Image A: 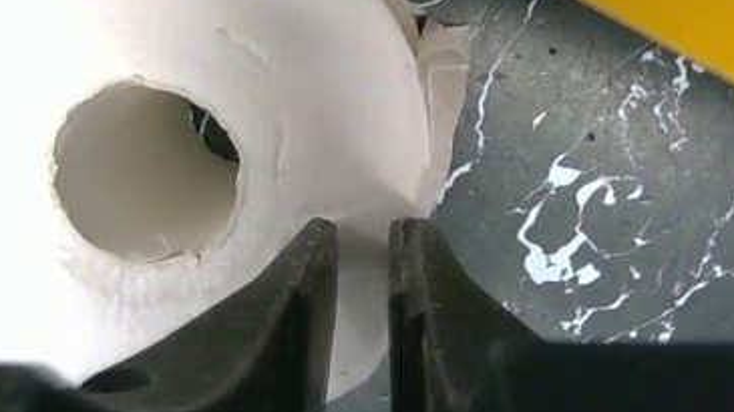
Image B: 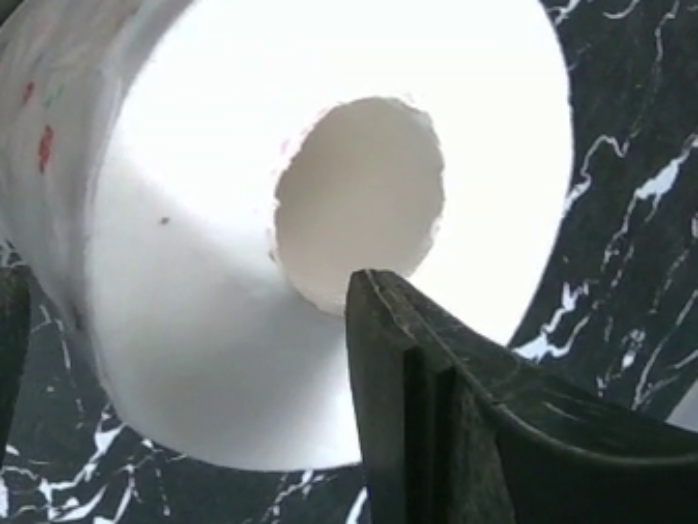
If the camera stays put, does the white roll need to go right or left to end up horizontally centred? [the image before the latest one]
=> Right
